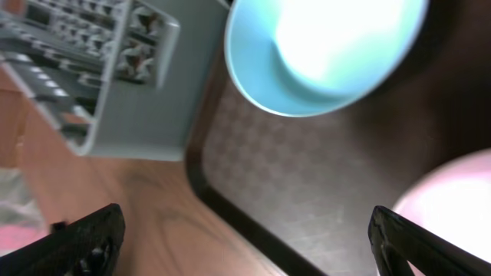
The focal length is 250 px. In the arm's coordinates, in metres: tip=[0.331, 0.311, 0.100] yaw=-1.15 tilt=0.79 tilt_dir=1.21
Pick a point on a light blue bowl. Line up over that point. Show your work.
Light blue bowl: at (304, 71)
Where the gripper would land: (329, 196)
Offset right in the picture ≈ -0.014 m
Offset up in the picture ≈ 0.095 m
Picture right, in the arm's axes = (cos(yaw), sin(yaw)) = (cos(-1.15), sin(-1.15)) = (0.408, -0.913)
Picture up, in the arm's axes = (-sin(yaw), cos(yaw)) = (0.913, 0.408)
Move = offset right · picture right + offset up · picture up = -0.014 · (0.408, -0.913) + 0.095 · (0.913, 0.408) = (0.081, 0.052) m
Goal = tip + move = (0.331, 0.311) + (0.081, 0.052) = (0.412, 0.363) m
Distance to move = √(0.081² + 0.052²) = 0.096 m
Lined up before moving (within 0.02 m)? 0.096 ≥ 0.02, so no
